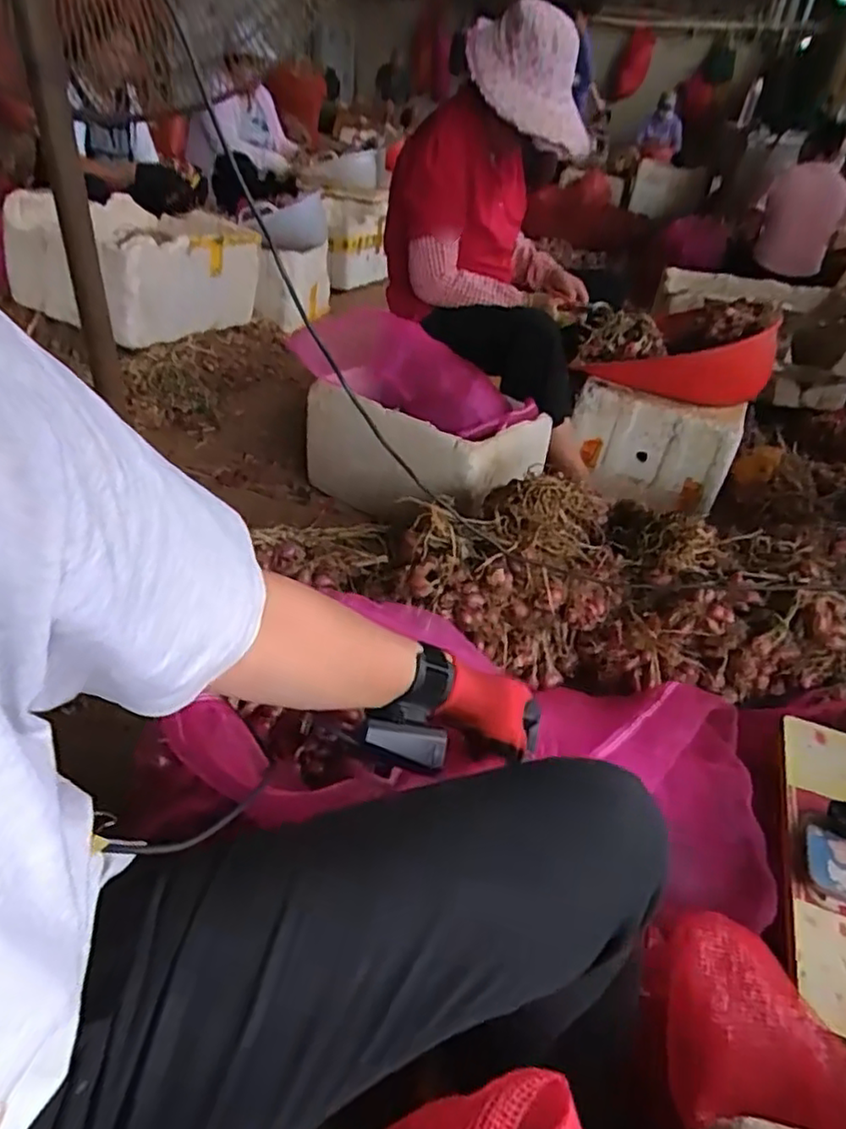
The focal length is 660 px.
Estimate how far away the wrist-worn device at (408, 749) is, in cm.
49.7
